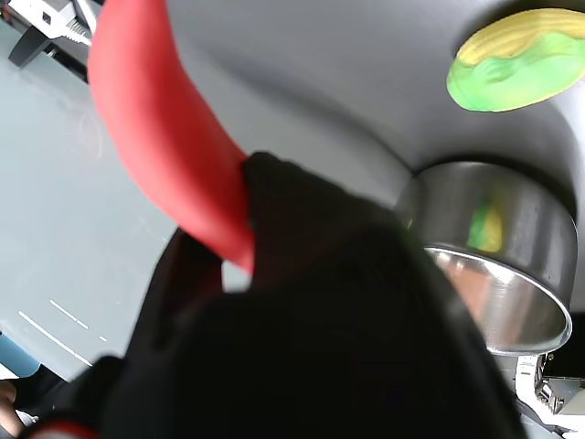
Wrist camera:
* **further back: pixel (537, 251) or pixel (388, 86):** Pixel (388, 86).
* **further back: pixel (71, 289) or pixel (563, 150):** Pixel (71, 289).
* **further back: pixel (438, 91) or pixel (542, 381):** Pixel (542, 381).
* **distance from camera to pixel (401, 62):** 252mm.
